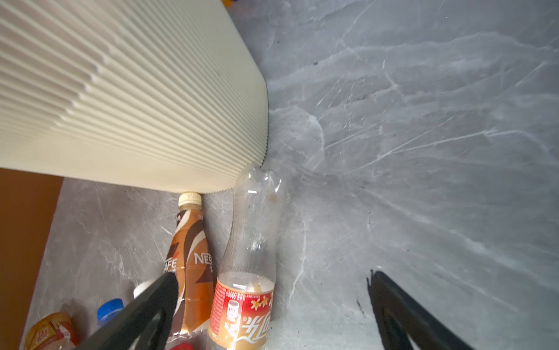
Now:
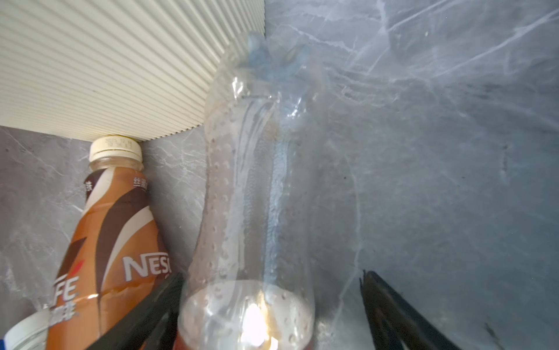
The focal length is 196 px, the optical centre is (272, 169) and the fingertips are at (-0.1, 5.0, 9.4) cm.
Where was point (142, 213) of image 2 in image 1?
[201, 233]
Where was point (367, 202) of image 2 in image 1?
[309, 235]
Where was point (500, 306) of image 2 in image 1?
[363, 291]
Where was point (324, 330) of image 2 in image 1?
[284, 301]
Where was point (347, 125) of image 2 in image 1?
[302, 195]
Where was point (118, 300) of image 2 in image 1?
[192, 271]
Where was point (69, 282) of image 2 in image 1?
[173, 260]
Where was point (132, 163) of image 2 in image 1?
[197, 206]
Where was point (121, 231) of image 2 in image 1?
[193, 241]
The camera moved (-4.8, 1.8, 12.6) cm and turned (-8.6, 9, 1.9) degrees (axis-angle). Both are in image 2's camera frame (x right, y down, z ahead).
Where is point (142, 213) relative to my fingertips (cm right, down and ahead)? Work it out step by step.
In image 1: (201, 233)
Lens distortion: small
Without the rotation = (201, 233) rotated by (8.6, -9, -1.9) degrees = (169, 208)
Parallax in x = 169 - 142 = 27 px
Pixels from centre = 169 - 272 = -103 px
Depth = (focal length * move right - pixels from centre * move ahead) / parallax = (196 * (-4.8) - (-103) * 12.6) / 27 = (-940.8 - (-1297.8)) / 27 = 357 / 27 = 13.2 cm
Right of the camera: about -8.7 cm
Down from the camera: about 2.8 cm
From the fingertips = (right, down, depth) - fingertips = (-8.7, 2.8, 13.2) - (-0.1, 5.0, 9.4) = (-8.6, -2.2, 3.8) cm
Between the fingers? no
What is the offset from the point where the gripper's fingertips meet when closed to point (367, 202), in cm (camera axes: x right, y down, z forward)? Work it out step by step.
In image 1: (309, 235)
Lens distortion: small
Without the rotation = (309, 235) rotated by (8.6, -9, -1.9) degrees = (279, 202)
Parallax in x = 279 - 367 = -88 px
Pixels from centre = 279 - 272 = 7 px
Depth = (focal length * move right - pixels from centre * move ahead) / parallax = (196 * (-4.8) - 7 * 12.6) / (-88) = (-940.8 - 88.2) / (-88) = -1029 / (-88) = 11.7 cm
Right of the camera: about 5.7 cm
Down from the camera: about 1.8 cm
From the fingertips = (right, down, depth) - fingertips = (5.7, 1.8, 11.7) - (-0.1, 5.0, 9.4) = (5.8, -3.2, 2.3) cm
Between the fingers? no
